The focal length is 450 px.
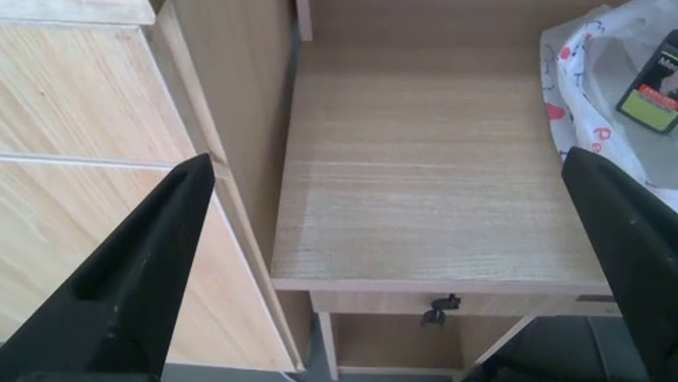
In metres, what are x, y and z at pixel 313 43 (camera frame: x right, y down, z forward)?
(-0.033, -0.191, 0.593)

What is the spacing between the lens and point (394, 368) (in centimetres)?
94.8

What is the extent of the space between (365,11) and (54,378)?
2.064ft

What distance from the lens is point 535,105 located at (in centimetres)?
53.5

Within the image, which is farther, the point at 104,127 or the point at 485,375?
the point at 485,375

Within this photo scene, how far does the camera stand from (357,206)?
0.46 meters

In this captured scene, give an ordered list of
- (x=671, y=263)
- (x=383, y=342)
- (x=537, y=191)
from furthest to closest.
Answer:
(x=383, y=342), (x=537, y=191), (x=671, y=263)

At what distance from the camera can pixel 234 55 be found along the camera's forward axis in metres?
0.37

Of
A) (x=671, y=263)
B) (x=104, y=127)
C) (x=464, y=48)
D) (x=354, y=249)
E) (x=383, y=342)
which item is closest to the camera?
(x=671, y=263)

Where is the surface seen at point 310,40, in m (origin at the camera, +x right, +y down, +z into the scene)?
(-0.037, -0.195, 0.594)

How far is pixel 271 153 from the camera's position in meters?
0.51

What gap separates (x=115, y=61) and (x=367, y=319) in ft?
2.71

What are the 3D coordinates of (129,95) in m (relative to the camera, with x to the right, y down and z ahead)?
(-0.132, -0.060, 0.288)

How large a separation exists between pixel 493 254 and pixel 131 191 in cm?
32.9

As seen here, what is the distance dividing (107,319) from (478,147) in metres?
0.47

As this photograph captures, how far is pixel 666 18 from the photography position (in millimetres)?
541

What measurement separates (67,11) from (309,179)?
0.28m

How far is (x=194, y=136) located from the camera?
0.33 metres

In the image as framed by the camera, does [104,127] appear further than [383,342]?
No

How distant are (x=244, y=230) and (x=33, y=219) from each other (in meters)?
0.20

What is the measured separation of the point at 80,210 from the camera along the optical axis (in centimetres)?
42.5

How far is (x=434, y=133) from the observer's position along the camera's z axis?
509 millimetres

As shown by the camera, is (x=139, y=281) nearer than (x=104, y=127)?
Yes
